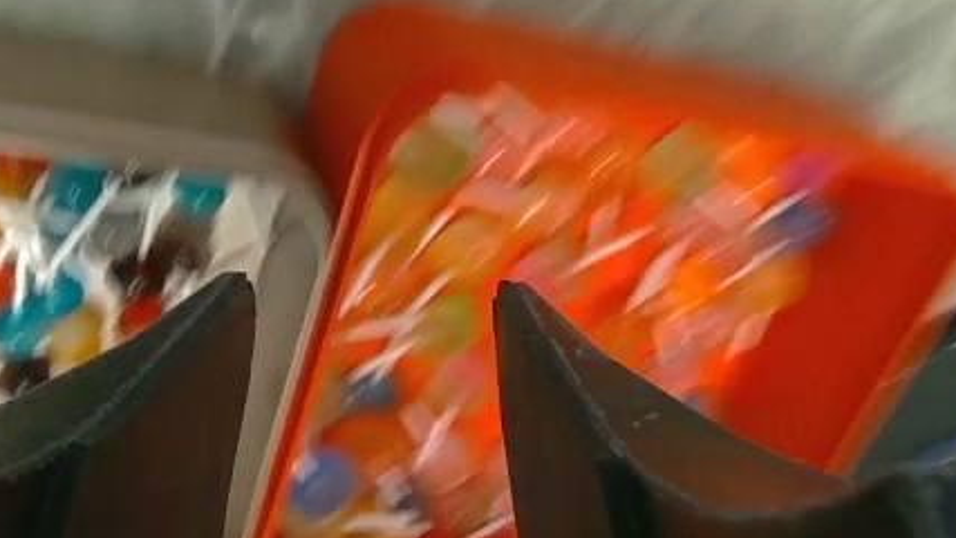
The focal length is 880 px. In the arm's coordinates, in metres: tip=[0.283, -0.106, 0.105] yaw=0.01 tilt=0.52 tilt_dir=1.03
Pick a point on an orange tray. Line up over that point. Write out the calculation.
Orange tray: pixel (818, 388)
Where the gripper would land: (326, 194)
Gap right in the image ≈ 0.164 m
Gap up in the image ≈ -0.101 m
Image right, in the arm's axes = (cos(yaw), sin(yaw)) = (cos(0.01), sin(0.01)) = (1.000, 0.010)
Image up, in the arm's axes = (-sin(yaw), cos(yaw)) = (-0.010, 1.000)
Move = gap right * image right + gap up * image up = 0.164 * (1.000, 0.010) + (-0.101) * (-0.010, 1.000) = (0.165, -0.099) m
New position = tip + move = (0.283, -0.106) + (0.165, -0.099) = (0.448, -0.205) m
Distance to move = sqrt(0.165^2 + (-0.099)^2) = 0.192 m
Lined up before the move (within 0.02 m)? 0.192 >= 0.02, so no
